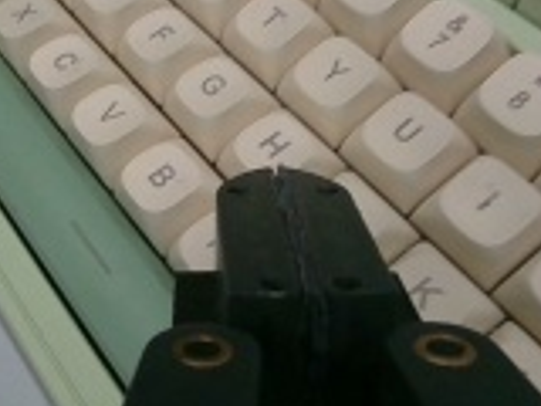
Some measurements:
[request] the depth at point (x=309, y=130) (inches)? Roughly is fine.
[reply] 6
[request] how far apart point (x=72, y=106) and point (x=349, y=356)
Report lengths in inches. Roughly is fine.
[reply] 4
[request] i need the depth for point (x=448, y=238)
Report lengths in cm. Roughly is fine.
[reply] 13
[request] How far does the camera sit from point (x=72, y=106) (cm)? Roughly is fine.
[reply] 15
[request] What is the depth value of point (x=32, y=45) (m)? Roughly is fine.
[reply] 0.16
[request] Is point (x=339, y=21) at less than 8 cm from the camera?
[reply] No
